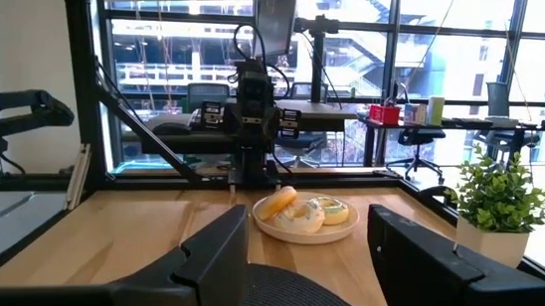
What is the depth value of the spot at <82, 128> in cm?
Answer: About 70 centimeters.
Roughly how far is the spot at <82, 128> from the spot at <537, 5> in the actual scene in cm?
Answer: Roughly 446 centimeters.
Does the spot at <418, 87> appear deeper in the image than the spot at <4, 254>?
Answer: yes
I need to know: is the spot at <119, 53> over 100 centimeters from the camera?
Answer: yes
